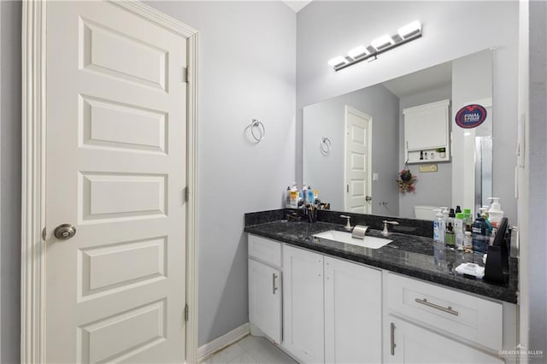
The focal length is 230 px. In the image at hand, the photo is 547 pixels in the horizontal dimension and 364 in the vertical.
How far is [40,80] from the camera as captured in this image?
1.03m

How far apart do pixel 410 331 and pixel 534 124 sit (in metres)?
0.93

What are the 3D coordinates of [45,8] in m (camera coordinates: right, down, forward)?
(-1.03, -0.78, 1.04)

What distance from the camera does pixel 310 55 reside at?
2.14 metres

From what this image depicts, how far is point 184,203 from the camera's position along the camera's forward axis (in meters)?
1.50

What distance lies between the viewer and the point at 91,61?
1148 mm

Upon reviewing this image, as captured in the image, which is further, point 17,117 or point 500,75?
point 500,75

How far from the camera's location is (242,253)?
1.85 metres

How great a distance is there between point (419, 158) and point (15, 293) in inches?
88.3

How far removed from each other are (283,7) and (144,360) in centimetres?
290

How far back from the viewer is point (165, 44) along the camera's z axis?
1.40m

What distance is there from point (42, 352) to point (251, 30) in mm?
2358

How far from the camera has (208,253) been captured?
1637 mm

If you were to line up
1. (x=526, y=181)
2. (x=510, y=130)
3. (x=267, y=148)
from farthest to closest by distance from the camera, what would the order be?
(x=267, y=148), (x=510, y=130), (x=526, y=181)

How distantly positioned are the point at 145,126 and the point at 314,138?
4.58 feet

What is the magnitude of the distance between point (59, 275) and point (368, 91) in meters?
2.18

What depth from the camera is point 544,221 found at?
431mm

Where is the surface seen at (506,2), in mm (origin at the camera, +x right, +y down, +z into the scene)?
(1216, -939, 1205)

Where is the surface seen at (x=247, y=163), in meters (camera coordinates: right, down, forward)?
(-0.21, -0.15, 1.87)

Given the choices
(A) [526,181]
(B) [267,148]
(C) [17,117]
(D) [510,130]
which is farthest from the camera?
(B) [267,148]

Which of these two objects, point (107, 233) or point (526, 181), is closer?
point (526, 181)

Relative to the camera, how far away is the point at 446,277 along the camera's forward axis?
2.87ft

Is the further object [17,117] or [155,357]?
[155,357]
